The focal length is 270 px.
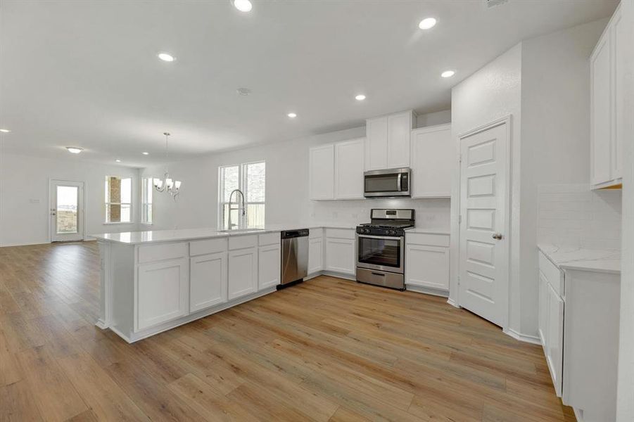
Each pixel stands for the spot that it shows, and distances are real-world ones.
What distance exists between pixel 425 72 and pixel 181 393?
3.65m

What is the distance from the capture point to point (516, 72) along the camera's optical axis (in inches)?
97.7

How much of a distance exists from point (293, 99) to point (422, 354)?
3.35 m

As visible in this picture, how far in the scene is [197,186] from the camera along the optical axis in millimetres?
7902

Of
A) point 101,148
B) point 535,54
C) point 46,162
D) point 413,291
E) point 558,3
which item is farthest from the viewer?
point 46,162

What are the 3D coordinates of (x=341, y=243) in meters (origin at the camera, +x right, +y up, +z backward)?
(0.42, -0.56, -4.52)

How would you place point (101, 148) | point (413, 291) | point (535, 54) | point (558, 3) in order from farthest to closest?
1. point (101, 148)
2. point (413, 291)
3. point (535, 54)
4. point (558, 3)

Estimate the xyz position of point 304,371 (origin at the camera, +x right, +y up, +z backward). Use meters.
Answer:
(-0.09, -1.19, -1.97)

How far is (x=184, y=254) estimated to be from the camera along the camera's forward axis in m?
2.70

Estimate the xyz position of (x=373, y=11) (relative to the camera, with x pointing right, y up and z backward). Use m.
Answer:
(0.44, 1.54, -2.05)

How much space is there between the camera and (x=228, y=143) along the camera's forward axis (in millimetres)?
6148

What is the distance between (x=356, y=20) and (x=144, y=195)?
34.2 ft

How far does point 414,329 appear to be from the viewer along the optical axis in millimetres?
2639

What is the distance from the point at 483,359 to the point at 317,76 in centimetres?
318

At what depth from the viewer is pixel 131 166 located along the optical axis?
970cm

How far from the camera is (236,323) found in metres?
2.78

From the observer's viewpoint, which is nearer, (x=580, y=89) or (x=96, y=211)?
(x=580, y=89)

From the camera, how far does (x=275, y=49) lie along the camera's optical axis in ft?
8.30

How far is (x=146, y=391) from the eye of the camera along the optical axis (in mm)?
1739

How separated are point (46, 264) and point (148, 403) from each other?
5.66 m

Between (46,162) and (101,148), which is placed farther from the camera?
(46,162)

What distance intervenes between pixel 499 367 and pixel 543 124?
210cm

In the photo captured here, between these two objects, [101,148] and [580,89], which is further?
[101,148]
